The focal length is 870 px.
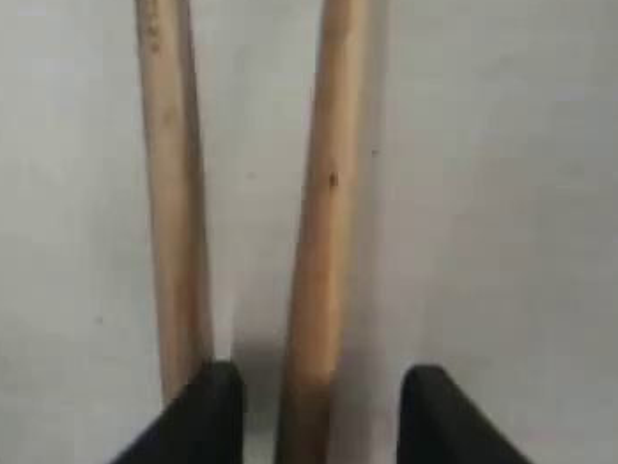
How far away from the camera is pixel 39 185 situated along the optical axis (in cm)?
12.7

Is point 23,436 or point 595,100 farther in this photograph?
point 23,436

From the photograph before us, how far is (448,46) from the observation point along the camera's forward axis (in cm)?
11.8

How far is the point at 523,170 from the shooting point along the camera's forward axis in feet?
0.397

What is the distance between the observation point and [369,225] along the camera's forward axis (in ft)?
0.409

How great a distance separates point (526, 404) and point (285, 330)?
37 mm

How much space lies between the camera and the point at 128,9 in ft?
0.393

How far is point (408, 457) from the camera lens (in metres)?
0.111

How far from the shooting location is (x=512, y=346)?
12.8 centimetres

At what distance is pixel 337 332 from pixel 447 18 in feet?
0.154

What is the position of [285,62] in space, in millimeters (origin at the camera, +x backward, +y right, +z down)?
(-120, -3, -23)

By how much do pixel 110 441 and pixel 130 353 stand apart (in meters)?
0.015

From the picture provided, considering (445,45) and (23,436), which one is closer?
(445,45)

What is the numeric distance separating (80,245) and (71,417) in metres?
0.028

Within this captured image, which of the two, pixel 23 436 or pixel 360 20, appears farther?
pixel 23 436

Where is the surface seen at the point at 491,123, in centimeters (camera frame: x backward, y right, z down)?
(-12.0, 2.5, -1.5)

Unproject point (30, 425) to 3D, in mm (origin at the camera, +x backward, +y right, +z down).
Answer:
(-138, -44, 30)

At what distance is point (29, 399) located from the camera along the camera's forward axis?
0.449ft

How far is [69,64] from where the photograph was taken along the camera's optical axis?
0.401 ft

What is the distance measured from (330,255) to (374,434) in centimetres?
2.9
